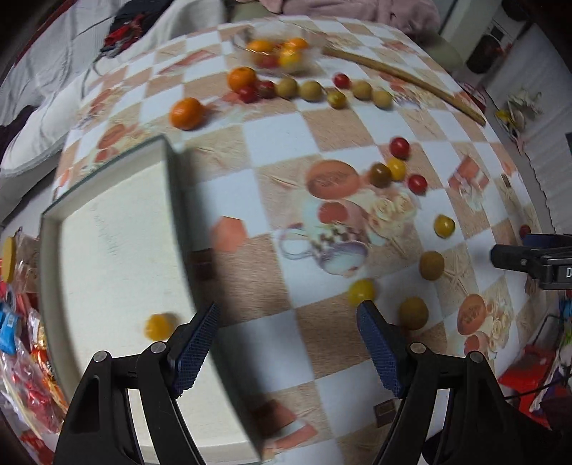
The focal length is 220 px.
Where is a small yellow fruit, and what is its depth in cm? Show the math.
Pixel: (362, 290)
Edge pixels: (347, 297), (374, 286)
Apparent span = sqrt((374 - 347)^2 + (297 - 286)^2) = 29 px
True span ≈ 2.2 cm
Distance = focal length * true span / apparent span = 220 * 2.2 / 29 = 16.7 cm
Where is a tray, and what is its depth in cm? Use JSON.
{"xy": [107, 222], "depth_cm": 17.2}
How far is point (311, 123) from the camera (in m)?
0.210
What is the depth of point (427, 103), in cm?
23.7
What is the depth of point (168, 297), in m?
0.159
